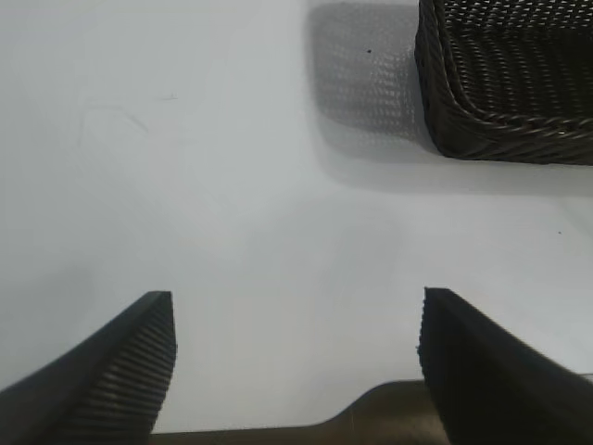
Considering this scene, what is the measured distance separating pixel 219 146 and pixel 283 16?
0.157 m

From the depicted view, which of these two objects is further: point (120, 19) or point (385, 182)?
point (120, 19)

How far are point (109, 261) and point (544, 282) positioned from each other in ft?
1.052

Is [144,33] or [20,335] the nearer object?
[20,335]

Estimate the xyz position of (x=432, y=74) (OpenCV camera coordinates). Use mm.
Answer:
(91, -96, 338)

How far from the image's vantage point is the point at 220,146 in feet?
1.276

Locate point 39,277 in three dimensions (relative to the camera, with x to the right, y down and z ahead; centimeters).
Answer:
(-18.0, 4.6, 32.9)

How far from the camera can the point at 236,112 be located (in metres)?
0.405

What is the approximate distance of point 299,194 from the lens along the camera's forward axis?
378 mm

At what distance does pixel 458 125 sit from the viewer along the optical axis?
33.7 centimetres

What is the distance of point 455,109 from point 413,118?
0.324 feet

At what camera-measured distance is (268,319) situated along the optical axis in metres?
0.333

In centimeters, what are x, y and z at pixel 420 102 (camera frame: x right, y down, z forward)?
(10.5, -9.6, 42.6)

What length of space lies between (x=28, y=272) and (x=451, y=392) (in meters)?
0.314

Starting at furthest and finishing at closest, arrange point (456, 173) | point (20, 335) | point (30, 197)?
point (456, 173) → point (30, 197) → point (20, 335)

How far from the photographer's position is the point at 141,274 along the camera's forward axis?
33.7 centimetres

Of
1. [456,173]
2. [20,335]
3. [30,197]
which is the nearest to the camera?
[20,335]

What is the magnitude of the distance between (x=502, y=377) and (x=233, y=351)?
0.259 meters

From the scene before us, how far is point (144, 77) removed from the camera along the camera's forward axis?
412 millimetres

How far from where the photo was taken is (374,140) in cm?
40.6

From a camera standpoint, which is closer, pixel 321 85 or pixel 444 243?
pixel 444 243

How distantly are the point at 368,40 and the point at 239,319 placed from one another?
0.942 ft

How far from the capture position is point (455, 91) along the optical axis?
0.324m
